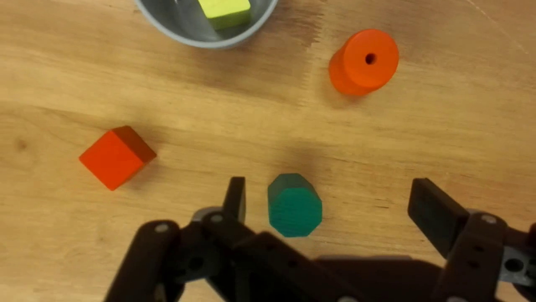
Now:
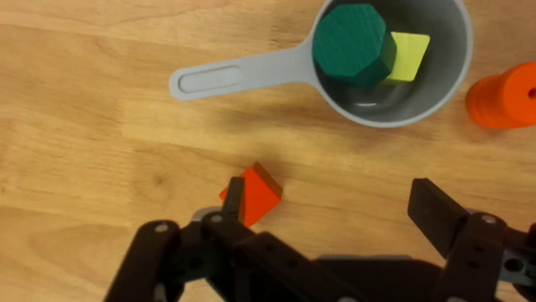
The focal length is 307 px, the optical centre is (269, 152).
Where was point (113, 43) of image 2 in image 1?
out of view
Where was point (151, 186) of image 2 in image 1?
[14, 152]
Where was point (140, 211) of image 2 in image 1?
[3, 178]
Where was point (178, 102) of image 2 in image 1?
[38, 61]
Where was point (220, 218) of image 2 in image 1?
on the gripper
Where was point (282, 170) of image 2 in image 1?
[156, 134]
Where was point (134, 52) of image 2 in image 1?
out of view
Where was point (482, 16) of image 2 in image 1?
out of view
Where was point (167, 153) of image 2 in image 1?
[29, 116]
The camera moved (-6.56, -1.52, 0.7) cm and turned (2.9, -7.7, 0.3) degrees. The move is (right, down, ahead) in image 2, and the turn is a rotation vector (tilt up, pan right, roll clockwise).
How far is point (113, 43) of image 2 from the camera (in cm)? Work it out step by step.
In image 1: out of view, so can't triangulate
Depth ≈ 24.1 cm
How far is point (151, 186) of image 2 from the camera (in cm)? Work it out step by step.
In image 1: (14, 152)
Lens distortion: small
Without the rotation = (14, 152) rotated by (-2.9, 7.7, -0.3) degrees = (77, 168)
Shift in x = 77 − 151 = -74 px
Pixels from centre = 77 − 269 = -192 px
Depth = (focal length × move right − pixels from centre × move ahead) ÷ shift = (307 × (-6.56) − (-192) × 0.7) ÷ (-74) = (-2013.92 − (-134.4)) ÷ (-74) = -1879.52 ÷ (-74) = 25.4 cm
